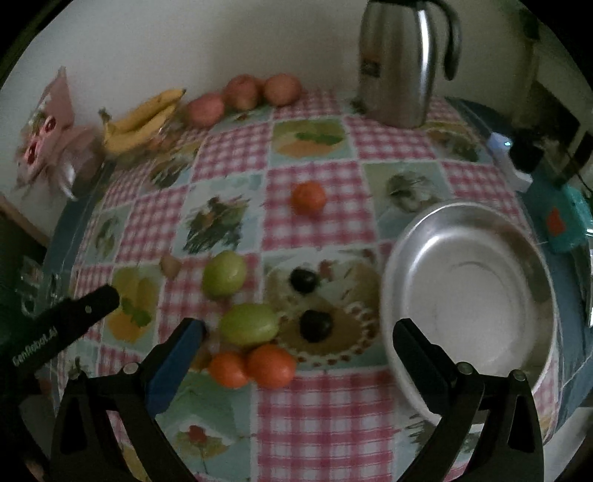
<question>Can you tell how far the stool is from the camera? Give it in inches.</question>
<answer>I don't see any stool in this image.</answer>
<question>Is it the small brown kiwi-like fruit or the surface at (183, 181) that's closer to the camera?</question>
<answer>It's the small brown kiwi-like fruit.</answer>
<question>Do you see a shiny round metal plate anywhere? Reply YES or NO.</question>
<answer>YES.</answer>
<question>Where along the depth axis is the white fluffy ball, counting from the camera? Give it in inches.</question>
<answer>I don't see any white fluffy ball in this image.</answer>
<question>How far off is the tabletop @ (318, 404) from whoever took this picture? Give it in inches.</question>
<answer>It's roughly 6.5 inches from the lens.</answer>
